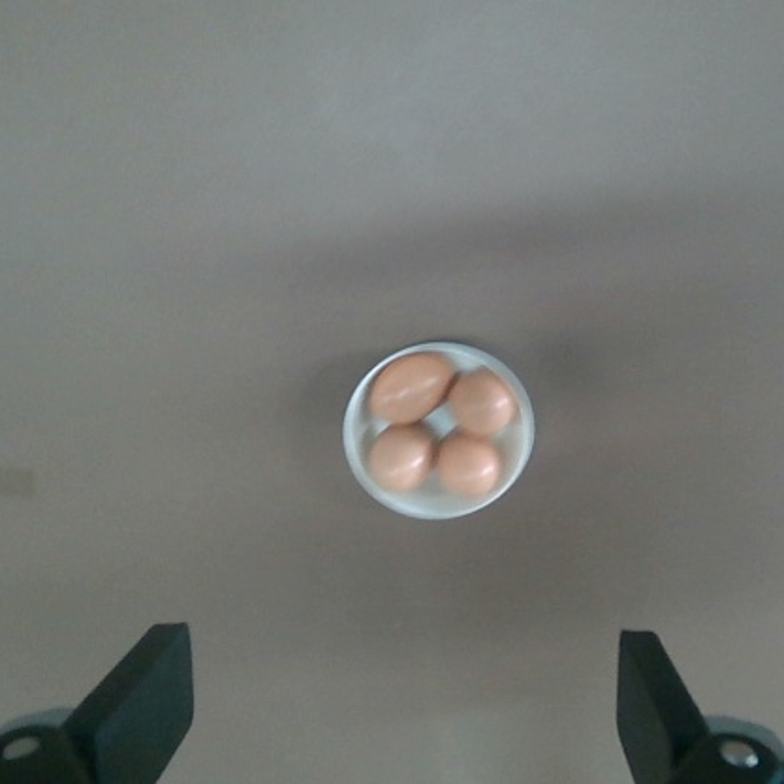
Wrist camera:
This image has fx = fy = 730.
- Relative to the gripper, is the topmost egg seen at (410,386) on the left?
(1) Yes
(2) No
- (1)
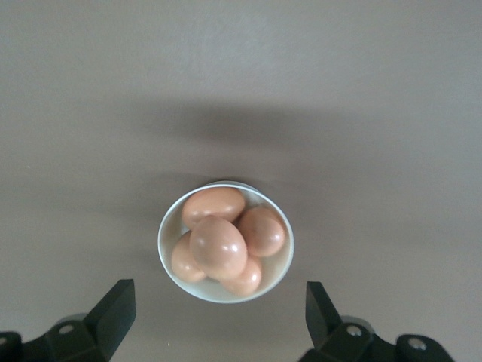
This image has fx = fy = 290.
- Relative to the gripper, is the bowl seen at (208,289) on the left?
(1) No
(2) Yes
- (2)
